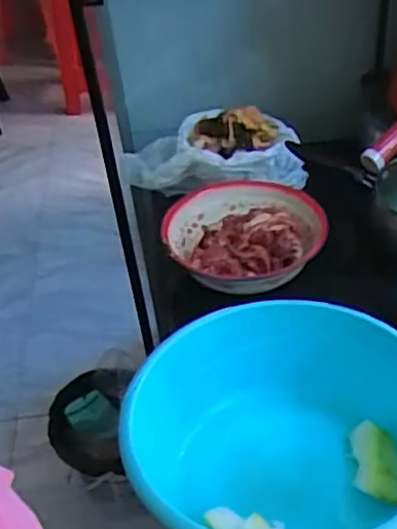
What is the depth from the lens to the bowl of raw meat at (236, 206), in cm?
98.6
